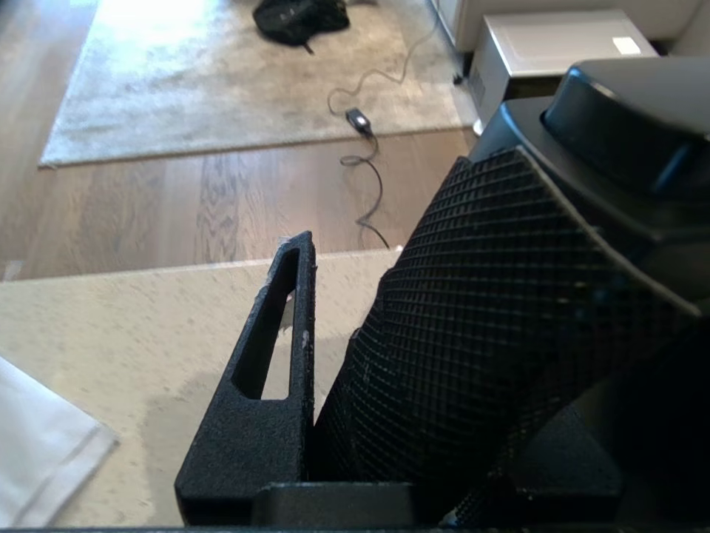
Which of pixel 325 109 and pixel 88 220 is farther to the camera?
pixel 325 109

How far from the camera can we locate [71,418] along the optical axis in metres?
0.293

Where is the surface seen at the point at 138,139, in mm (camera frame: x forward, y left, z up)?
(1769, 828, 487)

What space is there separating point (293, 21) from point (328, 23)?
6.92 inches

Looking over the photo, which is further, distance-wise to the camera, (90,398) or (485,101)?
(485,101)

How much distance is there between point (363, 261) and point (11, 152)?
6.310 ft

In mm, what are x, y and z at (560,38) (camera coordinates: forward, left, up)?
(1630, -687, 765)

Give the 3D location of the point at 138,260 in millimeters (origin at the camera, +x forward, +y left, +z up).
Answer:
(1437, 674, 18)

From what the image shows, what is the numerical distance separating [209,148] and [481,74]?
1.034 m

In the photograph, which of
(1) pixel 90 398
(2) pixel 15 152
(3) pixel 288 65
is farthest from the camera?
(3) pixel 288 65

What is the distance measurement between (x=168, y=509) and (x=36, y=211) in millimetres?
1646

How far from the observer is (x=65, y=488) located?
27.0 cm

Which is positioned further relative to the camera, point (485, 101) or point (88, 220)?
point (485, 101)

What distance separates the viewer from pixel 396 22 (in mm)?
2246

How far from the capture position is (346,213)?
1573 mm

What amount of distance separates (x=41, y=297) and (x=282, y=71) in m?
1.890

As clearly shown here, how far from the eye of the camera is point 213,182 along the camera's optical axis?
1.649m

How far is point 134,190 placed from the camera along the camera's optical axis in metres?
1.615

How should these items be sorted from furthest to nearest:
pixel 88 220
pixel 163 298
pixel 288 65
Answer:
pixel 288 65, pixel 88 220, pixel 163 298

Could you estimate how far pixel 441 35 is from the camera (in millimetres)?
2169

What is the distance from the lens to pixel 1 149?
1.721 metres

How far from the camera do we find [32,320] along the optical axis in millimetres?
337

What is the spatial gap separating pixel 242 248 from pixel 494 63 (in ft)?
3.423
